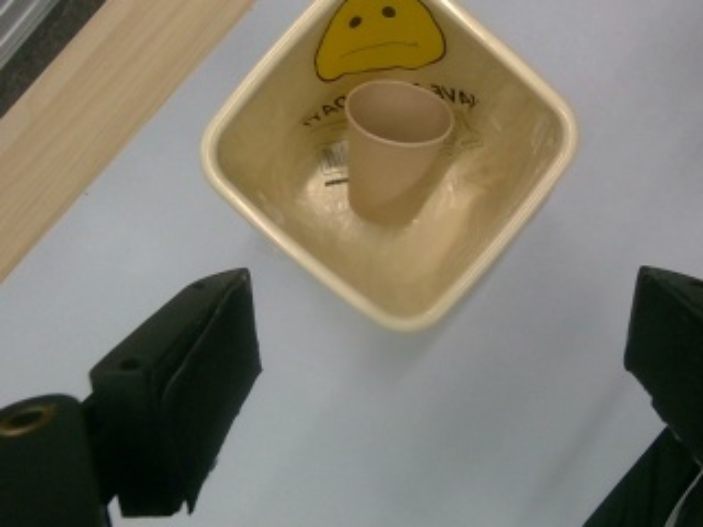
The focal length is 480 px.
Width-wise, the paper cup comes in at 6.3 centimeters.
